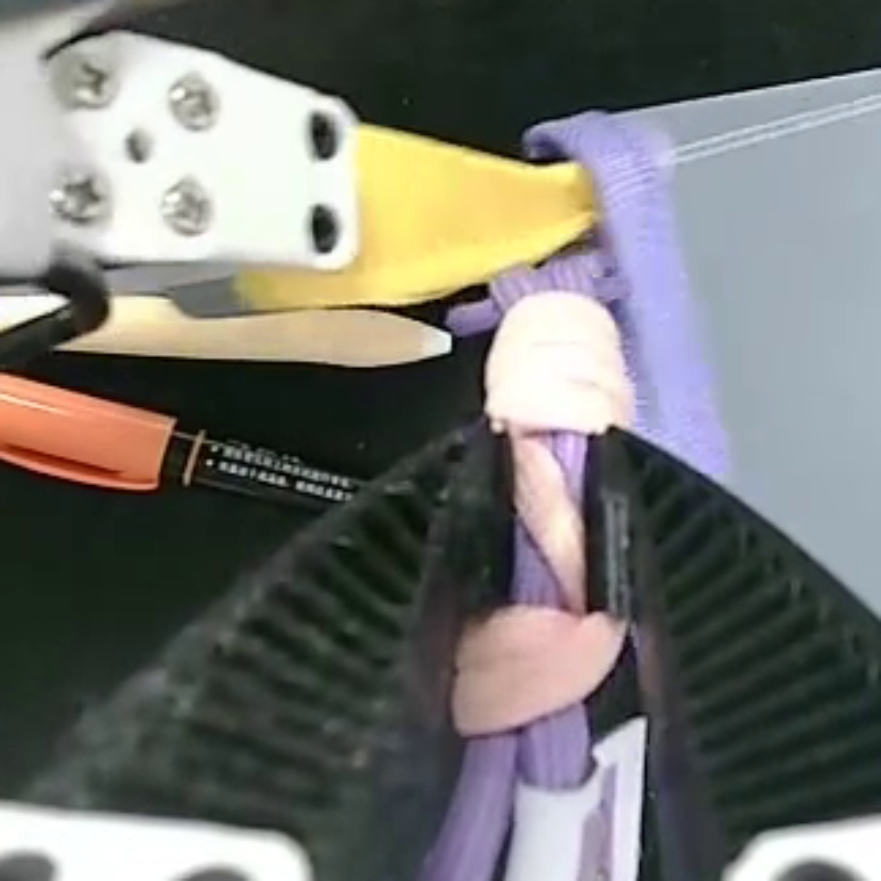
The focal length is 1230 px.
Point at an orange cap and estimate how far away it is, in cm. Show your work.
Position in the image: (42, 428)
Edges: (40, 472), (61, 391)
Apparent size = √((61 - 40)² + (472 - 391)²) = 84 px
Actual size ≈ 1.6 cm
Distance = focal length × actual size / apparent size = 1230 × 1.6 / 84 = 23.4 cm
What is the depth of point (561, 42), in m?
0.252
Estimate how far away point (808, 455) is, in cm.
24.4
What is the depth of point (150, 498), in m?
0.233
